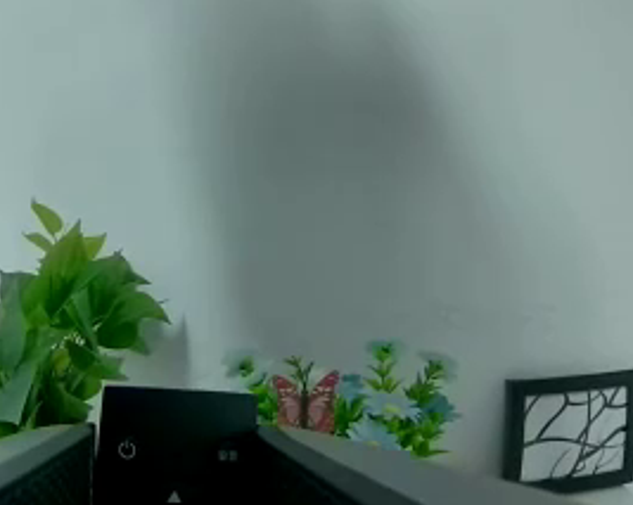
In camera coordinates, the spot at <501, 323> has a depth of 34.7 centimetres.
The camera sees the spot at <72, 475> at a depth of 6.7 centimetres.
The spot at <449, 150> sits 33.6 centimetres from the camera.
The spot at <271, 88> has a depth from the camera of 33.6 centimetres.
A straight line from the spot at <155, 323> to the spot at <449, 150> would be 34.6 centimetres long.
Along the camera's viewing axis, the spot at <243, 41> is 33.1 centimetres out.
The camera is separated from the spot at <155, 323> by 36.6 centimetres.
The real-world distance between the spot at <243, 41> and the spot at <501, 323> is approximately 36.8 centimetres.
